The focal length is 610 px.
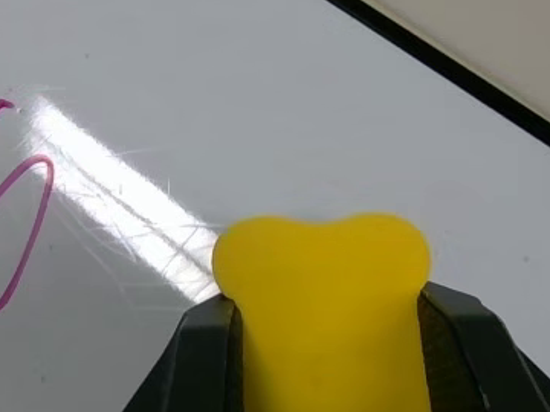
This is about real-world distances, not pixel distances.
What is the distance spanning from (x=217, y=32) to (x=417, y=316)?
0.083 m

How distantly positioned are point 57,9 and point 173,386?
0.107 meters

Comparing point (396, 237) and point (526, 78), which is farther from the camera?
point (526, 78)

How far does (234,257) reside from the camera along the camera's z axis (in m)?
0.096

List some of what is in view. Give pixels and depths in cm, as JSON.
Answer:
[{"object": "yellow eraser", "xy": [327, 391], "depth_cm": 8.9}]

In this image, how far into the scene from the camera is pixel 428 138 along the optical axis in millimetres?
133

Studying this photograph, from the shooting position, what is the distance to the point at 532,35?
0.146m

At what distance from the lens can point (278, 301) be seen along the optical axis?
9.3cm

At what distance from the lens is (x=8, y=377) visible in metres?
0.117

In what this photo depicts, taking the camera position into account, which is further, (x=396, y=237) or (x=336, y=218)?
(x=336, y=218)

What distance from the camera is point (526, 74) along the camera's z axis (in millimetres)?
142

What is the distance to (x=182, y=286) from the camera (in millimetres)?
122

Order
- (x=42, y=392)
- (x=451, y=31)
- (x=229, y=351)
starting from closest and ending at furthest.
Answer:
(x=229, y=351) → (x=42, y=392) → (x=451, y=31)

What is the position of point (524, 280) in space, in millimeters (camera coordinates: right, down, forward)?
(51, 15, 122)

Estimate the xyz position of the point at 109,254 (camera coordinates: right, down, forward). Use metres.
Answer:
(-0.035, 0.010, 0.125)

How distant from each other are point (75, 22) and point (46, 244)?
0.176 feet

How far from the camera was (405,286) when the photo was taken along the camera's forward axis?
9.4 cm

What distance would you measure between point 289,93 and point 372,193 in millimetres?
29
